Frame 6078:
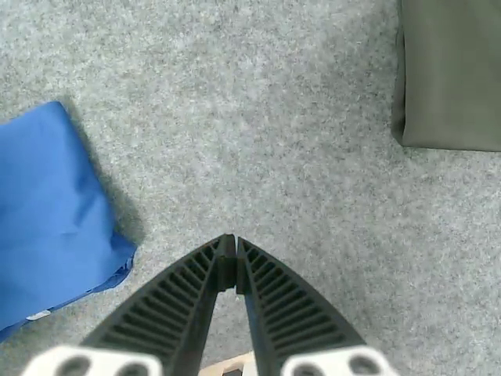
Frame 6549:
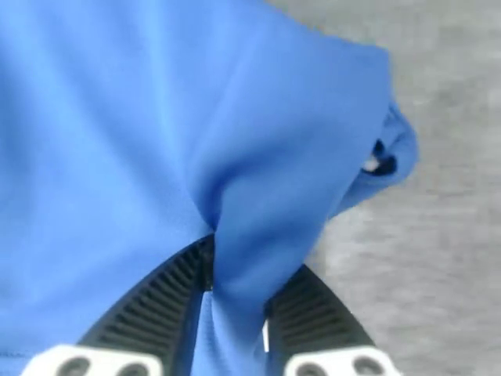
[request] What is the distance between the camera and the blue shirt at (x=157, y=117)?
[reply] The estimated depth of the blue shirt at (x=157, y=117) from the camera is 12.8 cm.
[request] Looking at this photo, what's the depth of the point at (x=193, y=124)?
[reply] The distance from the camera to the point at (x=193, y=124) is 12.6 cm.
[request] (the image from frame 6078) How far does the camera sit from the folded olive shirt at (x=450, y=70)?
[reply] Relative to the camera, the folded olive shirt at (x=450, y=70) sits at a depth of 23.7 cm.
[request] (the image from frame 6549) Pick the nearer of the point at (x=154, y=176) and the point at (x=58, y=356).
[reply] For the point at (x=154, y=176) versus the point at (x=58, y=356), closer to the camera is the point at (x=58, y=356).
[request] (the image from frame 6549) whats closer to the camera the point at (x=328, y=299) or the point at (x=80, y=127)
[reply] Between the point at (x=328, y=299) and the point at (x=80, y=127), the one closer to the camera is the point at (x=328, y=299).
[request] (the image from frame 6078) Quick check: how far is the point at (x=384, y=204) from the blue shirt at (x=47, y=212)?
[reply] The distance of the point at (x=384, y=204) from the blue shirt at (x=47, y=212) is about 24.3 cm.
